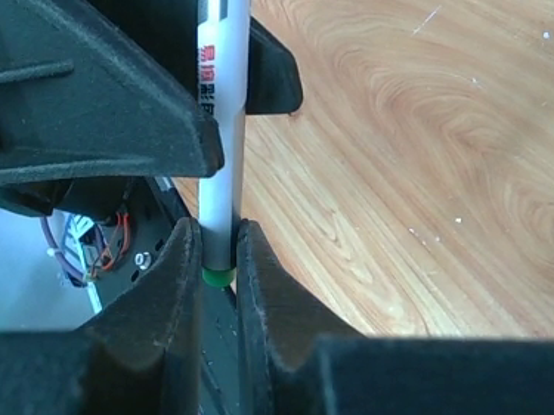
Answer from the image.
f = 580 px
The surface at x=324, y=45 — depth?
0.391 m
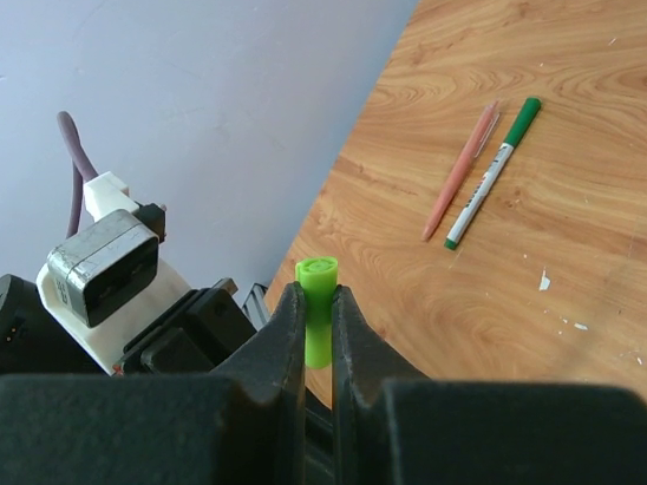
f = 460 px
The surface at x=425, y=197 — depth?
0.467 m
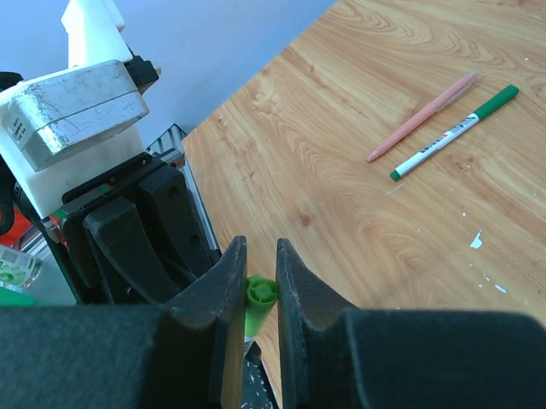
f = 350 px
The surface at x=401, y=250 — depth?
0.328 m
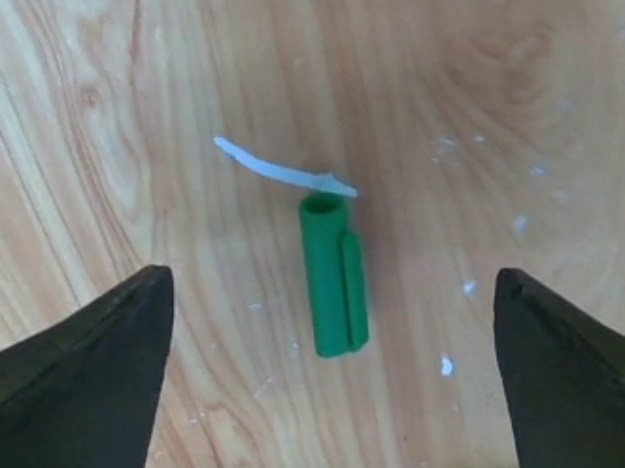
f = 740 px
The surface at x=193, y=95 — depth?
0.154 m
